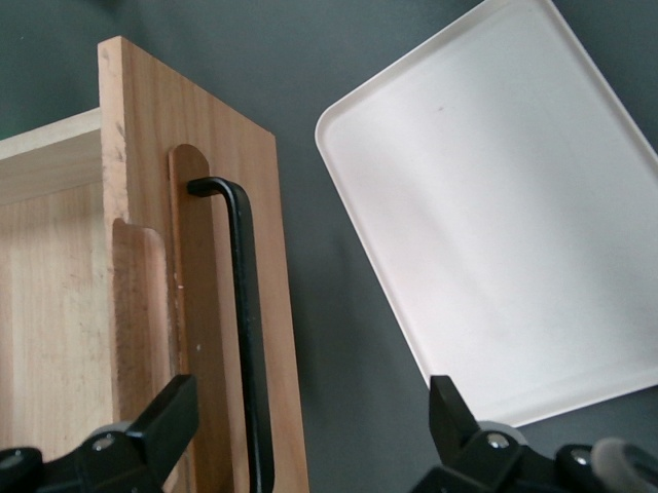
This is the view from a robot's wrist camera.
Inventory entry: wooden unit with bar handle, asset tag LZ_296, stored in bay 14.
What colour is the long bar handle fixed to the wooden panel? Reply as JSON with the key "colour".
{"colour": "black"}
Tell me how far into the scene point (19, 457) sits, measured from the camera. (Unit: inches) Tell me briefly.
The depth is 3.8 inches.
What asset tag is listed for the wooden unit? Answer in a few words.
LZ_296
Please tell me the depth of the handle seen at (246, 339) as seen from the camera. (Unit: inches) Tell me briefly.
Depth: 7.1 inches.
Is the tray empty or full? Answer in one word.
Empty
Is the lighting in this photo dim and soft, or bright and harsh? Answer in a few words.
Fairly dim and soft
